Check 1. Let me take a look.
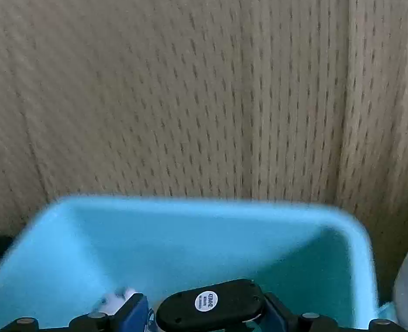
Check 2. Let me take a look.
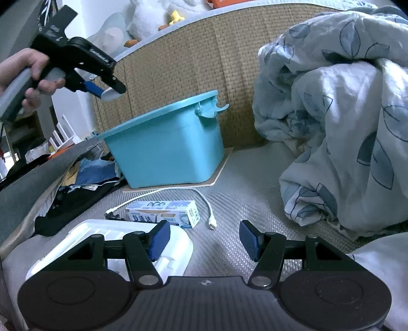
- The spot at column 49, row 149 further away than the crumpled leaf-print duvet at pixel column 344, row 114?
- Yes
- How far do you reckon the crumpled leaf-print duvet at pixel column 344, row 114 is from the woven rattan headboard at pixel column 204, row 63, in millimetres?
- About 475 millimeters, straight-line.
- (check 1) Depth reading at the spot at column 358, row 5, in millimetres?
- Looks like 236 millimeters.
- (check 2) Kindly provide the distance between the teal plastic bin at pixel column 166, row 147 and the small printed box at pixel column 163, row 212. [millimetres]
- I get 136 millimeters.
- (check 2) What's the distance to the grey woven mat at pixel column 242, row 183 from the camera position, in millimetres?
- 312 millimeters or so.
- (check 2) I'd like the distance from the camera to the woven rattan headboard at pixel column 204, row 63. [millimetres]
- Estimated at 485 millimeters.
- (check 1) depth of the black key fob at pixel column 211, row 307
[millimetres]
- Maybe 119 millimeters.
